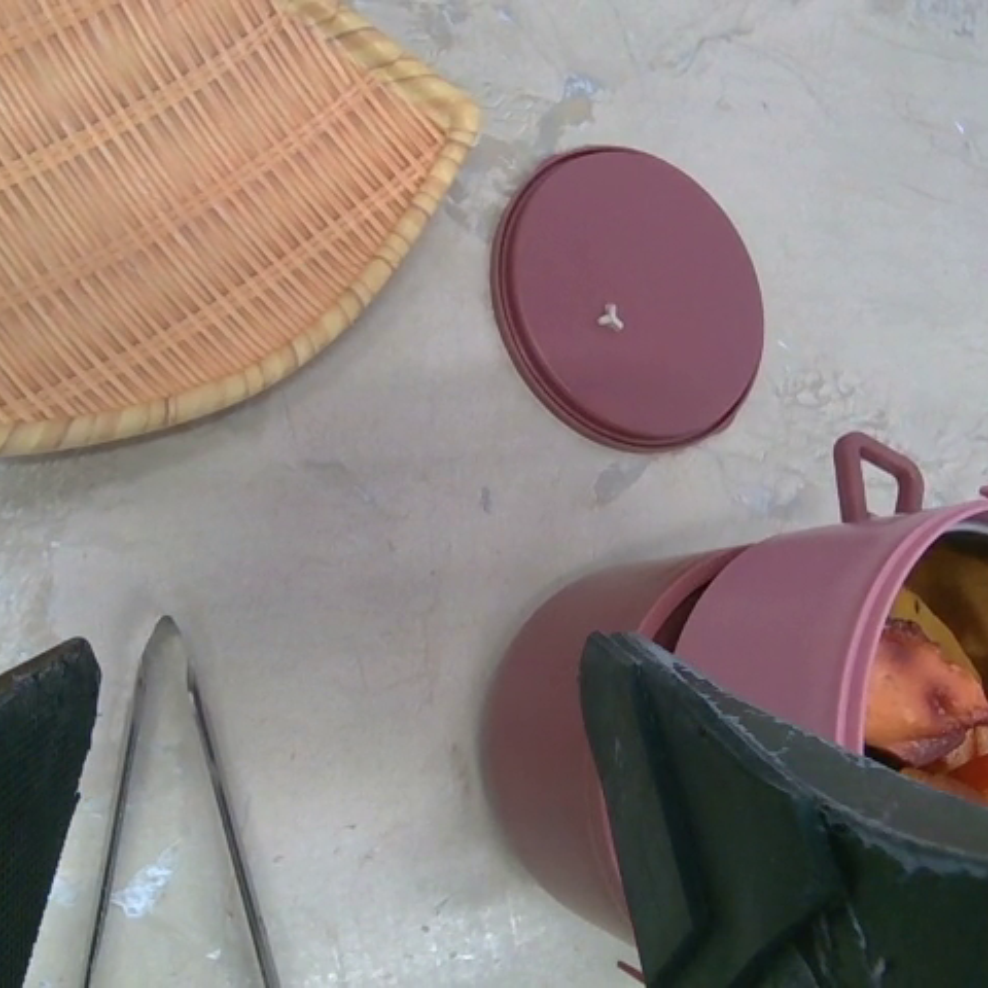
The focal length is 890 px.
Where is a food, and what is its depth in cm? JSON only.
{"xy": [931, 731], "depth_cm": 25.0}
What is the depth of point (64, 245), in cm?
31.5
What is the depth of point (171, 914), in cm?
30.4
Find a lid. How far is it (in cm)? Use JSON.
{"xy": [628, 307], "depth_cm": 39.8}
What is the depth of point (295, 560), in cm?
33.8
